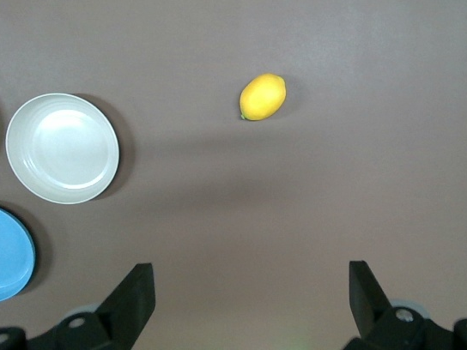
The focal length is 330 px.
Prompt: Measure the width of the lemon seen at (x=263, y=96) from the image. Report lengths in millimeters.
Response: I'd estimate 74 mm.

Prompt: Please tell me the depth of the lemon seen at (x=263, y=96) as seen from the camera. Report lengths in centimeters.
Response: Maybe 52.0 cm.

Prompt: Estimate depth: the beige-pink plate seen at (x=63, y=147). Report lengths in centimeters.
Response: Looks like 59.9 cm.

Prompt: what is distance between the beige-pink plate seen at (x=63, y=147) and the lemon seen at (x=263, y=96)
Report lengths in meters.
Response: Around 0.384 m.

